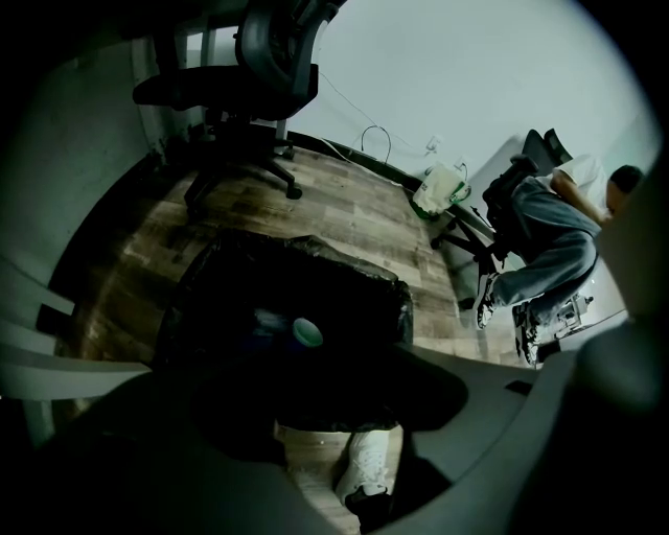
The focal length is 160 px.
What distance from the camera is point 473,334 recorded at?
0.606 m

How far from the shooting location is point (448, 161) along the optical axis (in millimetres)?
811

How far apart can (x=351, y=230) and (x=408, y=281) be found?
321 mm

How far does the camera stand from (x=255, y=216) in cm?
54.6

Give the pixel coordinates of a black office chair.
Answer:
(251, 73)

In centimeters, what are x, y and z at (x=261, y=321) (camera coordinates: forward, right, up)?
(34.3, -16.9, -12.6)

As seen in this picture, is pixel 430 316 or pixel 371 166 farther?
pixel 371 166

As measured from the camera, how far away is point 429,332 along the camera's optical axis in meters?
0.537

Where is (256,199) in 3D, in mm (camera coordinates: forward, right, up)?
(587, -319, 285)

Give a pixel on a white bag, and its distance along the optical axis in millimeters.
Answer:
[439,190], 760 millimeters

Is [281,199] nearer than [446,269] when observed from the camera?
Yes

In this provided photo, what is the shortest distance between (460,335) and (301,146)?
1.404m

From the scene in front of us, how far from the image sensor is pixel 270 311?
0.354 metres

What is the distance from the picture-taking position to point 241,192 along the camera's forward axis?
0.581m

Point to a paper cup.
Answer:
(307, 331)

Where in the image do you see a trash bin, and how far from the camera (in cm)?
(350, 273), 20.1 cm

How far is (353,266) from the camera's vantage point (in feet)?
0.656

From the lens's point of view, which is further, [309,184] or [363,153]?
[363,153]

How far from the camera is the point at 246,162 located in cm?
68.3

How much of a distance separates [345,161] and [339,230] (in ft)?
2.160

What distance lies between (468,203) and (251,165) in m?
1.581
